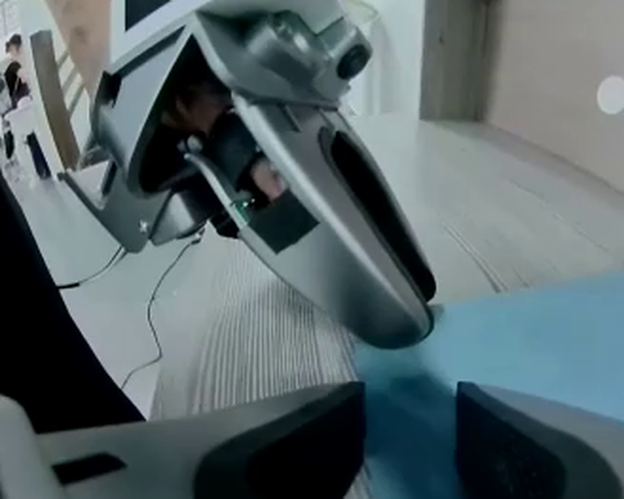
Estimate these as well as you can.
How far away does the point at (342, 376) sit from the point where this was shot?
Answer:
Approximately 13.2 cm.
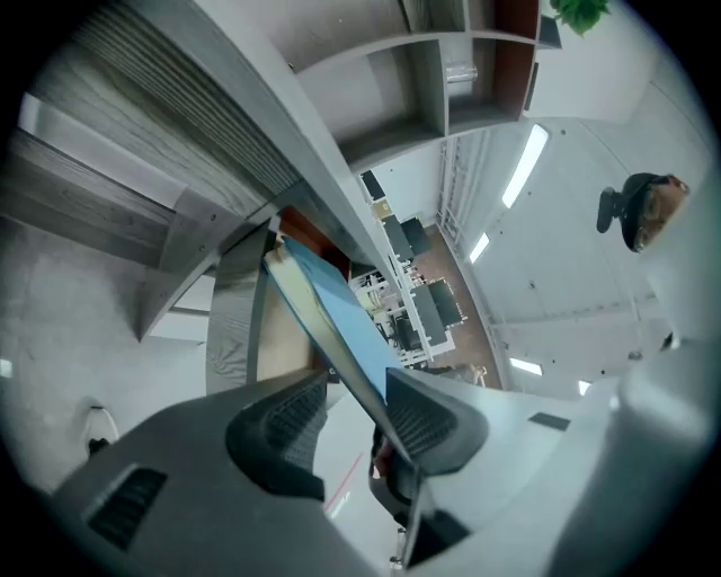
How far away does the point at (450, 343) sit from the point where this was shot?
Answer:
Approximately 199.3 cm.
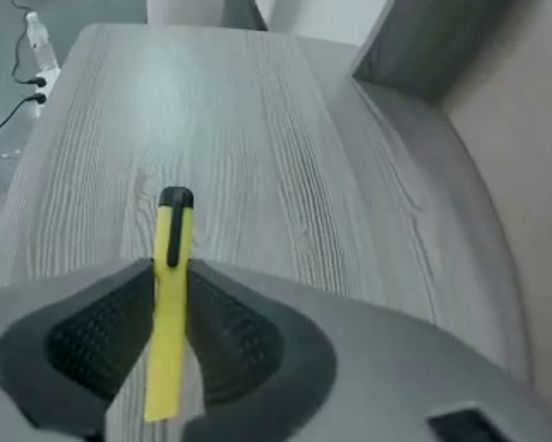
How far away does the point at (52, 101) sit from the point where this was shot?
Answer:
Approximately 14.8 cm.
